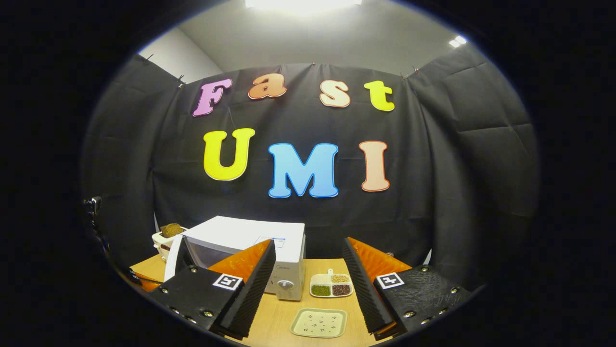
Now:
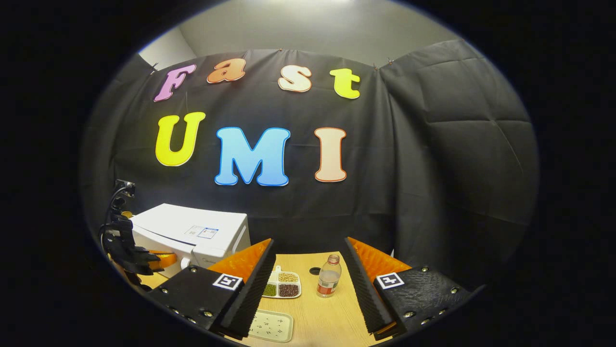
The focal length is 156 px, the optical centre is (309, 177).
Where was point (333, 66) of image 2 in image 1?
[366, 79]
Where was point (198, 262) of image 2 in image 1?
[275, 268]
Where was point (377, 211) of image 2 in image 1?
[416, 216]
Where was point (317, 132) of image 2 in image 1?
[362, 145]
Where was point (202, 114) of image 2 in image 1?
[251, 131]
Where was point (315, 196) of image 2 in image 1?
[362, 205]
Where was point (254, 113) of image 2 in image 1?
[301, 129]
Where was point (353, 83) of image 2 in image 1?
[387, 95]
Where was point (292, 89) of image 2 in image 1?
[334, 105]
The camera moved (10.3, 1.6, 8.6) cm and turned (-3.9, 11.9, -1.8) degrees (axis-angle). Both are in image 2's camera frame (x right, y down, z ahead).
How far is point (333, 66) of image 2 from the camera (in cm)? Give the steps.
Same point in image 1: (366, 79)
Lens distortion: too large to triangulate
Estimated depth ≈ 94.6 cm
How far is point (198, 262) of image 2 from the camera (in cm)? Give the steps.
Same point in image 1: (275, 268)
Lens distortion: too large to triangulate
Estimated depth ≈ 25.2 cm
